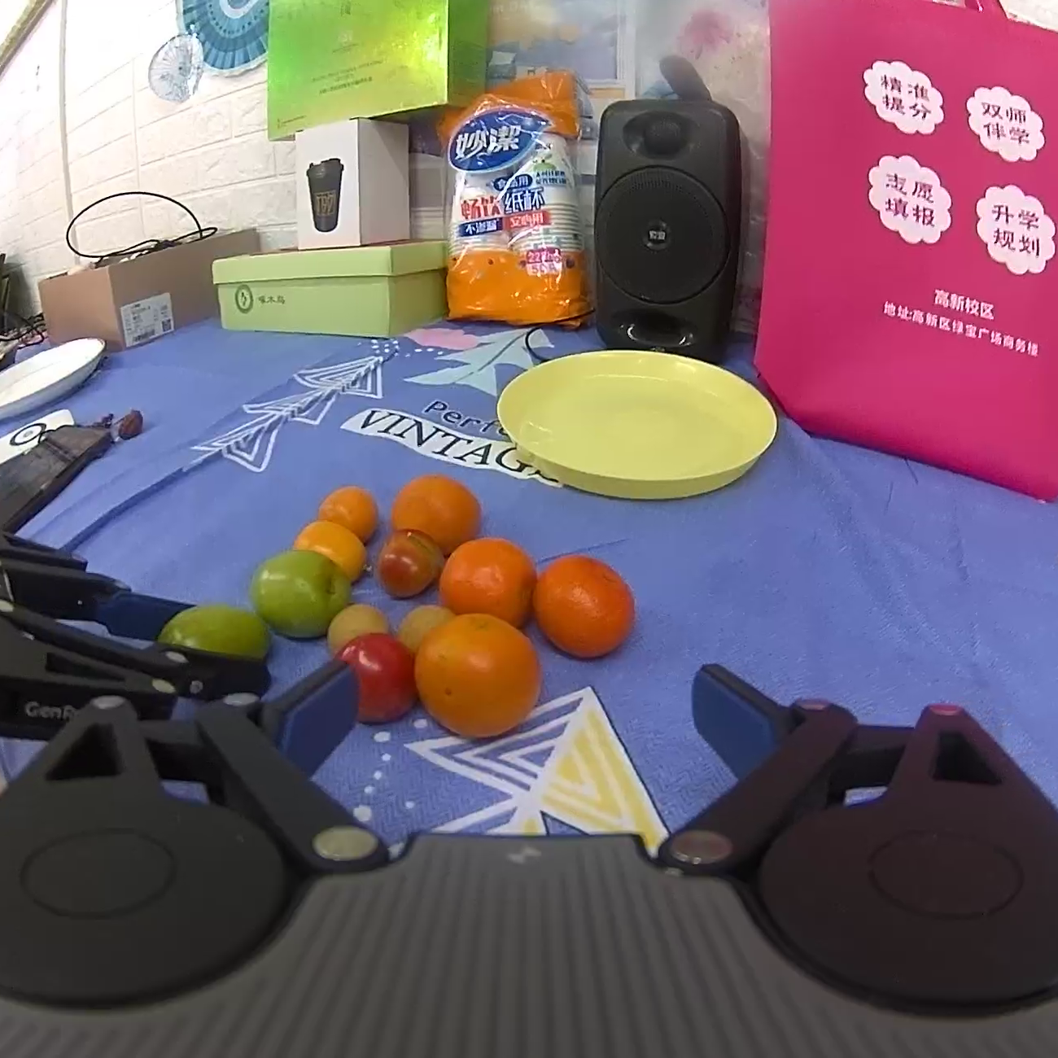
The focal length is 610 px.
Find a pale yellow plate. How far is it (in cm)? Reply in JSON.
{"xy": [607, 424], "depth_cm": 40.7}
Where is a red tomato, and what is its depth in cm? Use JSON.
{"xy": [382, 662], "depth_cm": 20.0}
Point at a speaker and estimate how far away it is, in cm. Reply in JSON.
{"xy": [666, 155], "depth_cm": 42.5}
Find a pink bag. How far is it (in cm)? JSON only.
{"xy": [942, 310], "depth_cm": 33.0}
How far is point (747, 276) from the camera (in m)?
0.556
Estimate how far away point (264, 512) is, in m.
0.333
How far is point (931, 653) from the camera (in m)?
0.225
